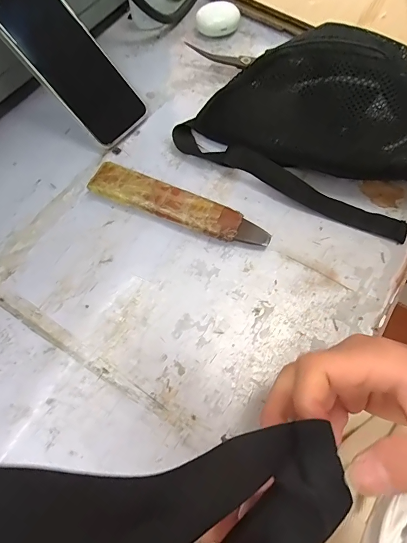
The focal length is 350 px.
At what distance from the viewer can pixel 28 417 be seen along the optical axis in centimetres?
27.7

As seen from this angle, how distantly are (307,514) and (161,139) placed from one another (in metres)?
0.364

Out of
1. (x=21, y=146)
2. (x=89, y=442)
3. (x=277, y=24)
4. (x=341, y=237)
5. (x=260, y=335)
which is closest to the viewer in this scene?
(x=89, y=442)

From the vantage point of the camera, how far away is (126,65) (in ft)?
1.440

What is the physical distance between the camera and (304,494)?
0.190m

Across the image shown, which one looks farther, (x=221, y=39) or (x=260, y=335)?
(x=221, y=39)

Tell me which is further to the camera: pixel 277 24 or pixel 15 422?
pixel 277 24

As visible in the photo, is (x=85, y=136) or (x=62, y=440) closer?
(x=62, y=440)

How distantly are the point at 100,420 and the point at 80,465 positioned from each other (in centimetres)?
3.4

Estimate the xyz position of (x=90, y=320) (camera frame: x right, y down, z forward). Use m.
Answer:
(-0.101, 0.044, 0.309)

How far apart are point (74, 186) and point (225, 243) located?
17.3 centimetres

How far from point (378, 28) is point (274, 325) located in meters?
0.441

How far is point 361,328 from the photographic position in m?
0.309

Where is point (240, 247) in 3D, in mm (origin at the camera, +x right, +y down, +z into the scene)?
(36, -23, 341)

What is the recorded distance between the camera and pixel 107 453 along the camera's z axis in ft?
0.880

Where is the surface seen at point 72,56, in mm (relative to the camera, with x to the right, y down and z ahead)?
(-137, -225, 361)

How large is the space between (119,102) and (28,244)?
18.6cm

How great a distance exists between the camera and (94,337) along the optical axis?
0.304 metres

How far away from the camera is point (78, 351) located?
0.299 meters

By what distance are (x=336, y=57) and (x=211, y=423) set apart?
0.332 m

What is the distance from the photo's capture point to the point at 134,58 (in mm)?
446

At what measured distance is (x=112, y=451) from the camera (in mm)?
269

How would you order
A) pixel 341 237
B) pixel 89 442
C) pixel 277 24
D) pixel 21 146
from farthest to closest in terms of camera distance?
pixel 277 24, pixel 21 146, pixel 341 237, pixel 89 442
